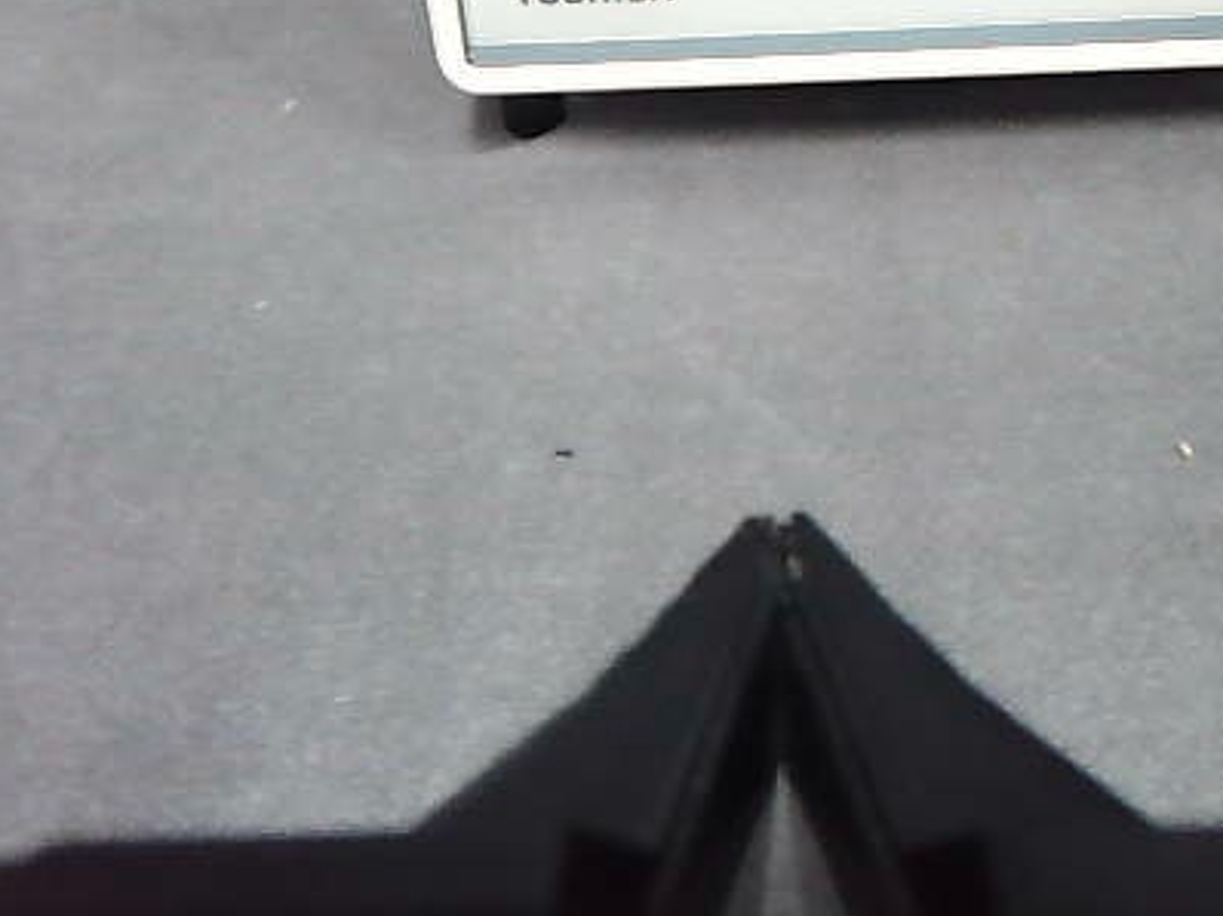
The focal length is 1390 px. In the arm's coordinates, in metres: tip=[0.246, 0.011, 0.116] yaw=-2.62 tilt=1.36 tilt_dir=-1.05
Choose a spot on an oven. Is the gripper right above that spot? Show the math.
Oven: at (1000, 4)
Going straight down, the gripper lands: below the image
Error right in the image ~ 0.060 m
Error up in the image ~ 0.269 m
Image right, in the arm's axes = (cos(yaw), sin(yaw)) = (cos(-2.62), sin(-2.62)) = (-0.867, -0.498)
Image up, in the arm's axes = (-sin(yaw), cos(yaw)) = (0.498, -0.867)
Move = error right * image right + error up * image up = 0.060 * (-0.867, -0.498) + 0.269 * (0.498, -0.867) = (0.082, -0.263) m
New position = tip + move = (0.246, 0.011) + (0.082, -0.263) = (0.328, -0.252) m
Distance to move = sqrt(0.082**2 + (-0.263)**2) = 0.275 m
Lined up (within 0.02 m)? 0.275 >= 0.02, so no
